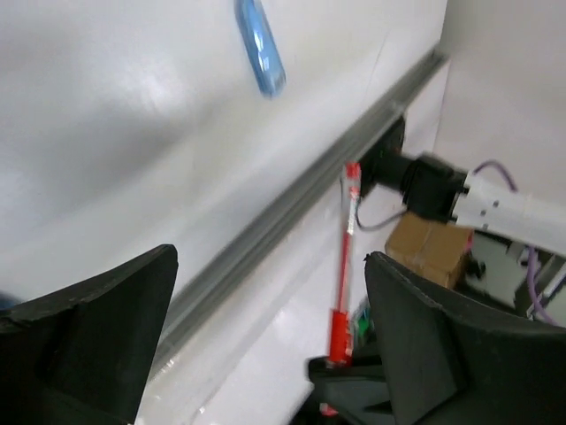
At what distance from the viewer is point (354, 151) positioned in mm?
525

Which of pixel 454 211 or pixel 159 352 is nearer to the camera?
pixel 159 352

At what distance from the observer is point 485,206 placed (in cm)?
46.3

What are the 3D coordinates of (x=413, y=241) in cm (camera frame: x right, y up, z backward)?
(31.5, -6.2, -83.7)

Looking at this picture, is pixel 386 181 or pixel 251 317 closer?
pixel 251 317

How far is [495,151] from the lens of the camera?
0.746 metres

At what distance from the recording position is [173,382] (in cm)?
38.4

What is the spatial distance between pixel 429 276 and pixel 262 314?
490mm

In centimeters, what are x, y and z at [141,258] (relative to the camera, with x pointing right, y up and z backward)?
(-5.0, -1.5, -12.3)

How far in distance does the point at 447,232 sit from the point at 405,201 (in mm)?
348

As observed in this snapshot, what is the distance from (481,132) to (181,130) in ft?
2.296

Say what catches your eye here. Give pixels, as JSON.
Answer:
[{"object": "red pen", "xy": [346, 256]}]

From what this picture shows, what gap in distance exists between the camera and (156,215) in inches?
11.11

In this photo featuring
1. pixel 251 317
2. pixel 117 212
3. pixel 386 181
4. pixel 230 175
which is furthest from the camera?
pixel 386 181

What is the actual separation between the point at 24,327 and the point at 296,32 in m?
0.329

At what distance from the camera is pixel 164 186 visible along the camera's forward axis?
0.277 meters

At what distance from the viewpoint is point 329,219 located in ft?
1.777

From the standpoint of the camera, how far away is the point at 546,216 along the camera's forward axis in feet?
1.436
